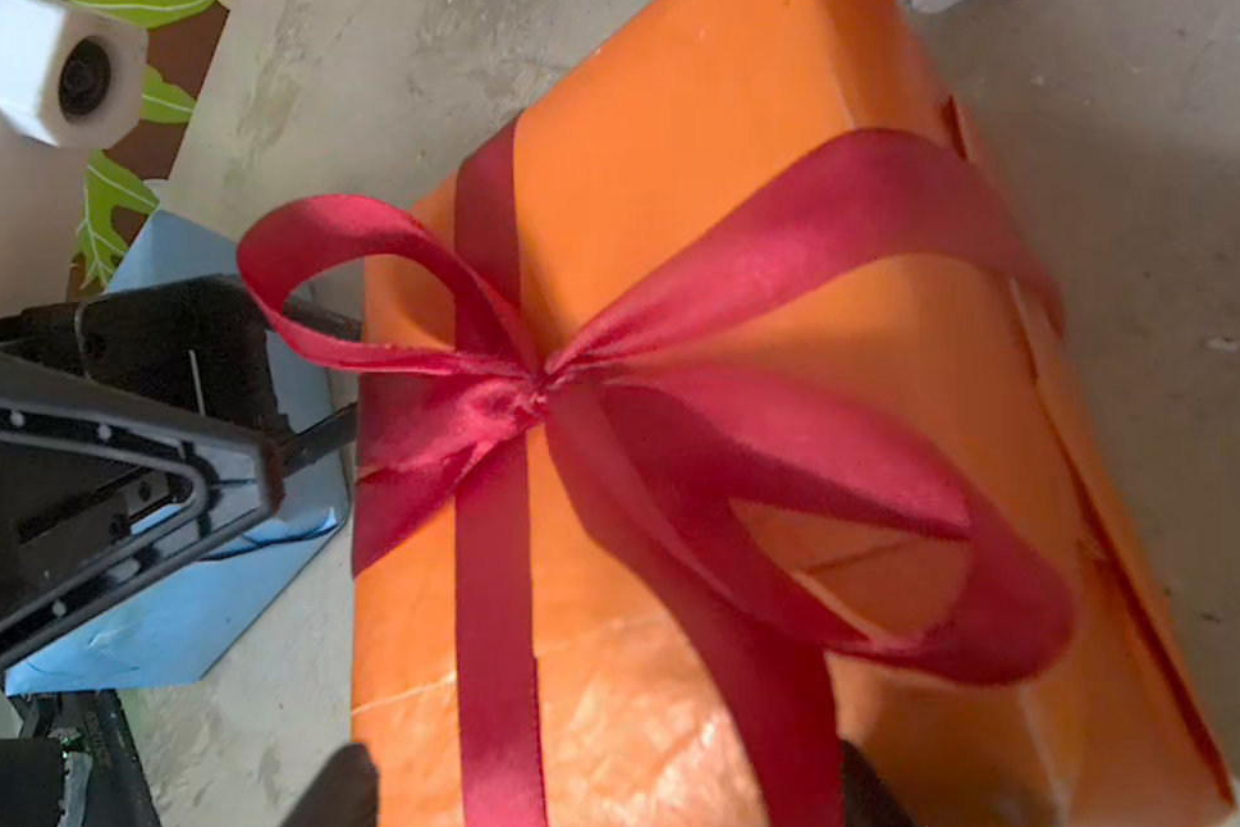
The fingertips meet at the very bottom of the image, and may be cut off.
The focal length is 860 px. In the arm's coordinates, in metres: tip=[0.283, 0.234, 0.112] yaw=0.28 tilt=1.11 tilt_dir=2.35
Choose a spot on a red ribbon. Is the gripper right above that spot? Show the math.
Red ribbon: pixel (680, 438)
Going straight down, the gripper lands at: (682, 786)
Offset right in the picture ≈ 0.009 m
Offset up in the picture ≈ 0.037 m
Picture right, in the arm's axes = (cos(yaw), sin(yaw)) = (cos(0.28), sin(0.28)) = (0.961, 0.276)
Picture up, in the arm's axes = (-sin(yaw), cos(yaw)) = (-0.276, 0.961)
Move = offset right * picture right + offset up * picture up = 0.009 * (0.961, 0.276) + 0.037 * (-0.276, 0.961) = (-0.002, 0.038) m
New position = tip + move = (0.283, 0.234) + (-0.002, 0.038) = (0.281, 0.272) m
Distance to move = sqrt((-0.002)^2 + 0.038^2) = 0.038 m
Lined up (within 0.02 m)? 0.038 >= 0.02, so no
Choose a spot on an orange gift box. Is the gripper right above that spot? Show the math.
Orange gift box: pixel (773, 54)
Going straight down, the gripper lands at: (682, 786)
Offset right in the picture ≈ 0.024 m
Offset up in the picture ≈ 0.090 m
Picture right, in the arm's axes = (cos(yaw), sin(yaw)) = (cos(0.28), sin(0.28)) = (0.961, 0.276)
Picture up, in the arm's axes = (-sin(yaw), cos(yaw)) = (-0.276, 0.961)
Move = offset right * picture right + offset up * picture up = 0.024 * (0.961, 0.276) + 0.090 * (-0.276, 0.961) = (-0.002, 0.093) m
New position = tip + move = (0.283, 0.234) + (-0.002, 0.093) = (0.281, 0.327) m
Distance to move = sqrt((-0.002)^2 + 0.093^2) = 0.093 m
Lined up (within 0.02 m)? 0.093 >= 0.02, so no
